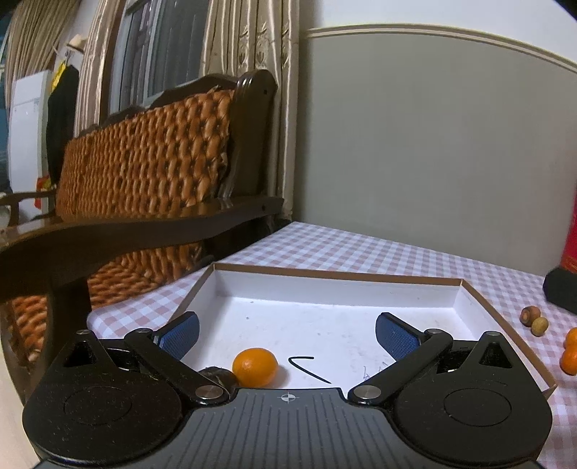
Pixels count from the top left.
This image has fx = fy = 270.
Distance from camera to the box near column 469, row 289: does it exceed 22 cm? yep
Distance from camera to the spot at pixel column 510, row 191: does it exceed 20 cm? yep
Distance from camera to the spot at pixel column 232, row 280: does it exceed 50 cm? nope
